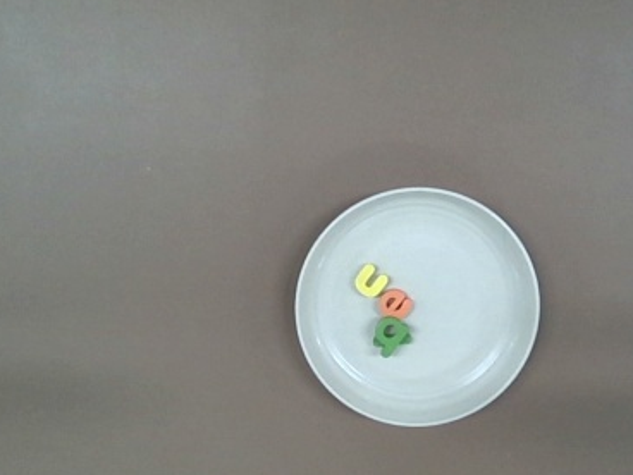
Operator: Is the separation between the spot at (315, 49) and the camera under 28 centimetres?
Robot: no
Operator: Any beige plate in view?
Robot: yes
